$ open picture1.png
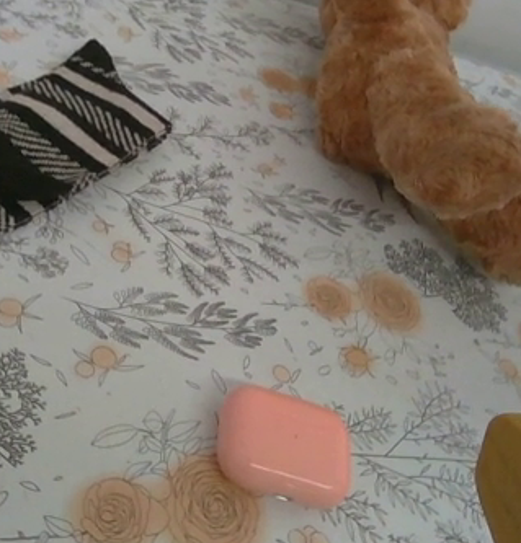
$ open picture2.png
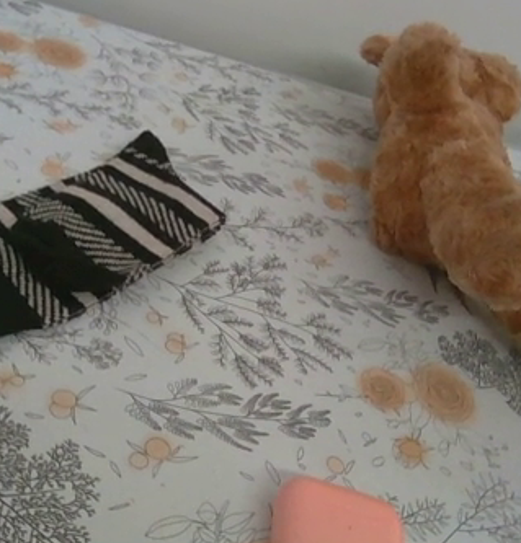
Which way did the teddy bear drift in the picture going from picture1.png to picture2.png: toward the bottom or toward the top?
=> toward the bottom
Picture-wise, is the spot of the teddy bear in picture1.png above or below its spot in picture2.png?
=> above
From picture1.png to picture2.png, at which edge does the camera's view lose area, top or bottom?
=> bottom
